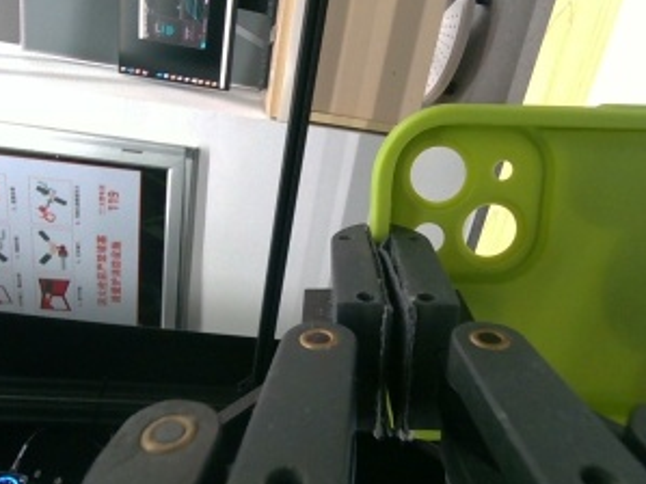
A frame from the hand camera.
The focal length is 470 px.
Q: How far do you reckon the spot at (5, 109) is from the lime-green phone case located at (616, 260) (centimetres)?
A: Just about 133.7 centimetres.
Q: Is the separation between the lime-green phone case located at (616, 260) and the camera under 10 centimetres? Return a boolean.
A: false
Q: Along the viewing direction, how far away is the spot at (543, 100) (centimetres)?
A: It's roughly 33.2 centimetres from the lens.
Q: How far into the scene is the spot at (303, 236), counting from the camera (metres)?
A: Approximately 1.373 metres.
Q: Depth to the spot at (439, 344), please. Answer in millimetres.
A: It's about 80 millimetres away.
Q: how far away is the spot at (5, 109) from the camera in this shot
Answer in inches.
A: The camera is 44.0 inches from the spot at (5, 109).
